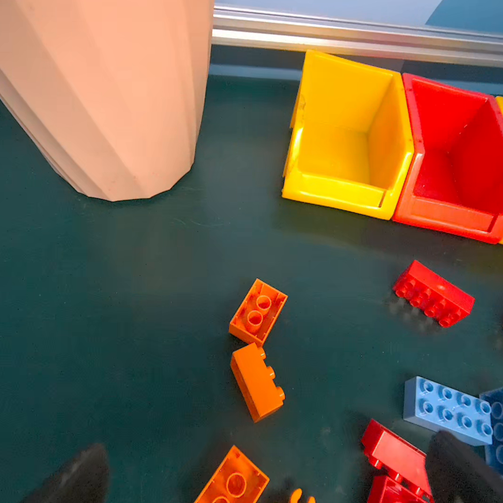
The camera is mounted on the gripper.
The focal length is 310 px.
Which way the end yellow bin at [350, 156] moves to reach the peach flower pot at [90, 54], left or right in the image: left.
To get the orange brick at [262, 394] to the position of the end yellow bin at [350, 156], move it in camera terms 4.5 inches to the right, 8.8 inches up and 7.0 inches forward.
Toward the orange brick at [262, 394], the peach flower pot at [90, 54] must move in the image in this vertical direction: down.
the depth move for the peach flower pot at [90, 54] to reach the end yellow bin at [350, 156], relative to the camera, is farther
